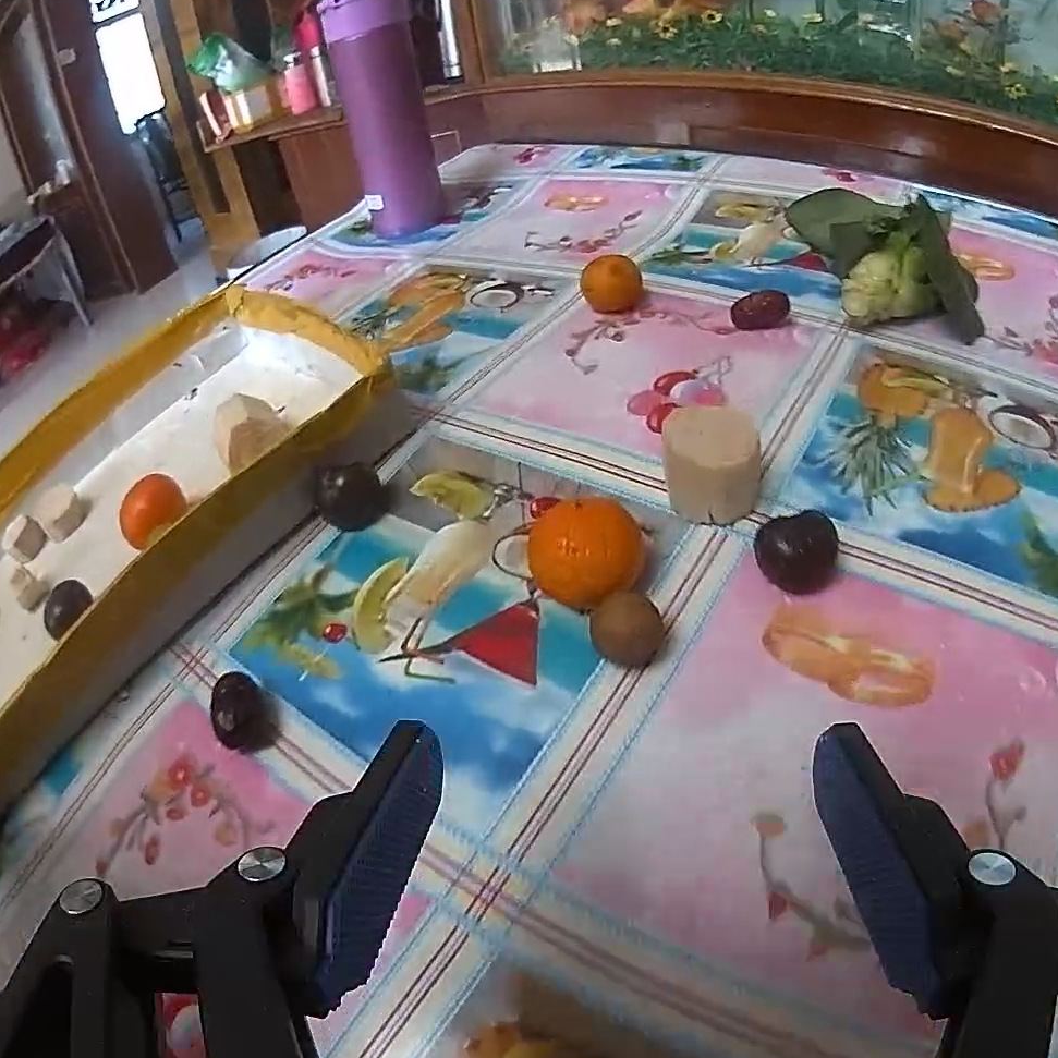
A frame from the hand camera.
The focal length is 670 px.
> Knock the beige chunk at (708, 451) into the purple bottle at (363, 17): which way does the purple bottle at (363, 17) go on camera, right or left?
left
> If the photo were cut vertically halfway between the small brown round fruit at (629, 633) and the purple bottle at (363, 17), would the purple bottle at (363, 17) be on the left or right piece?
left
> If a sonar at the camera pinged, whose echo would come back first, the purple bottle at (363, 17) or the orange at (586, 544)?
the orange
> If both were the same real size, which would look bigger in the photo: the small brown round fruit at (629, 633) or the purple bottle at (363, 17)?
the small brown round fruit
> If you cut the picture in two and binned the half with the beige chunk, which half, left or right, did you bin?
right
